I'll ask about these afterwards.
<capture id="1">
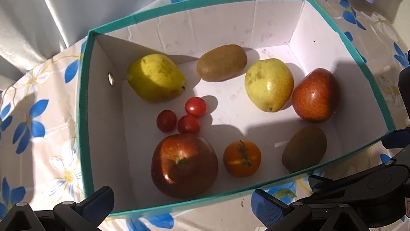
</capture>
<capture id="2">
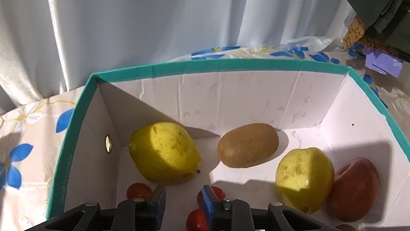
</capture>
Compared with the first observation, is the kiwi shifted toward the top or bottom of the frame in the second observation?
bottom

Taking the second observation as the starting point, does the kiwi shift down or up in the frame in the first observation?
up

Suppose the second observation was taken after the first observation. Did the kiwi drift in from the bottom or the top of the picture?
the top

